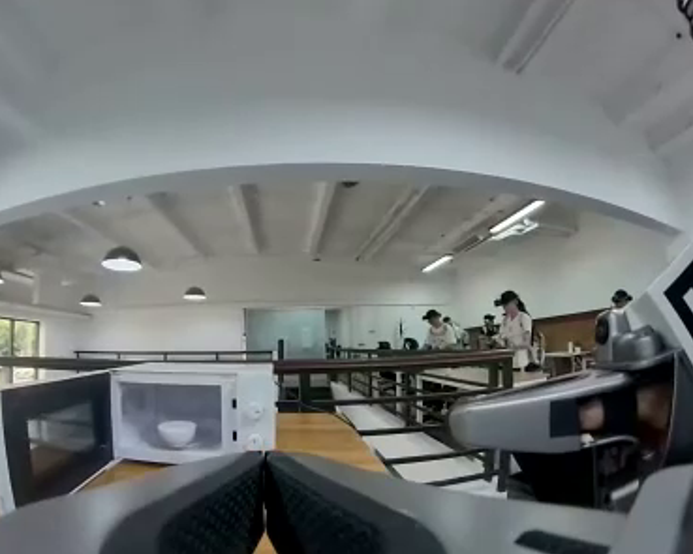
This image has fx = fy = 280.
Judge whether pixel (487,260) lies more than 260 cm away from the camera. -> yes
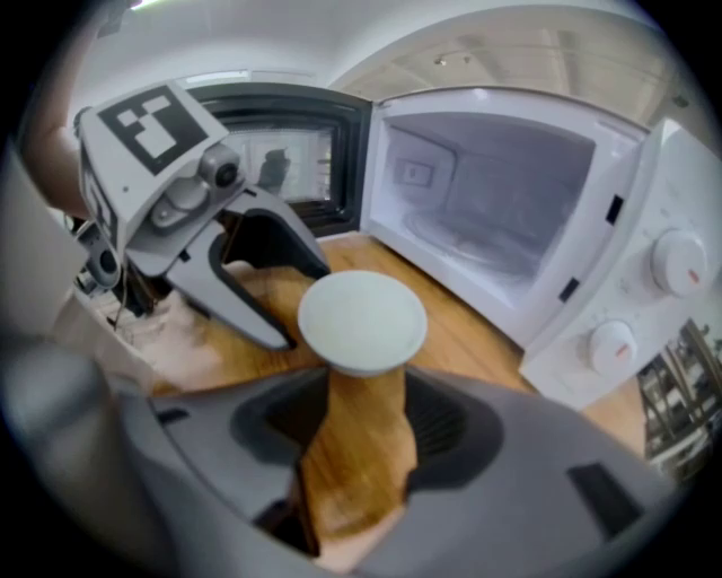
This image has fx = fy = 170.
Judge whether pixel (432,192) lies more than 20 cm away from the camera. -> yes
